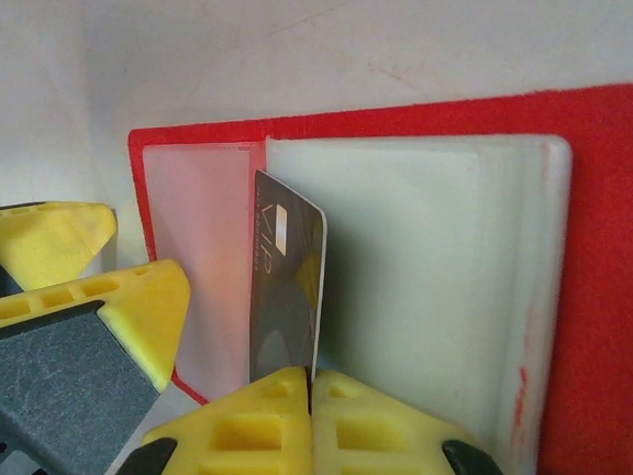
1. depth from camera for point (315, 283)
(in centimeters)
~9.3cm
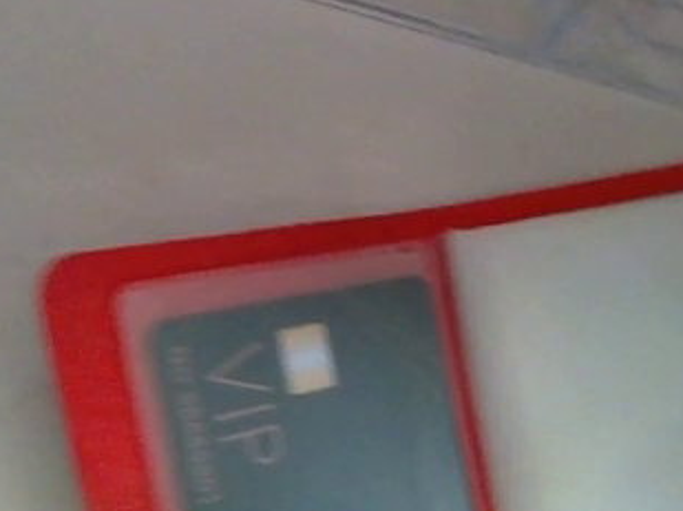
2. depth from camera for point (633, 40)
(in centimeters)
~18.9cm
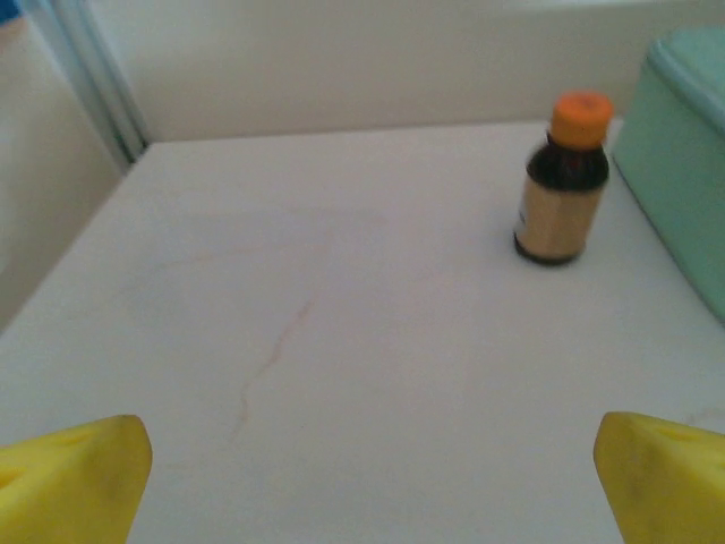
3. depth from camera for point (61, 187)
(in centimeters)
~41.5cm
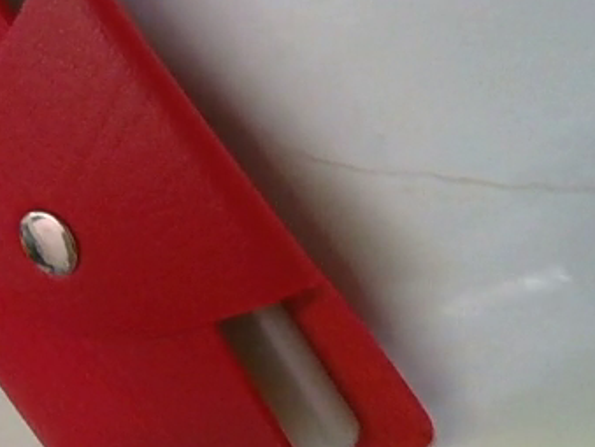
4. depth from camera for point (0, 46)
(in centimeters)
~8.1cm
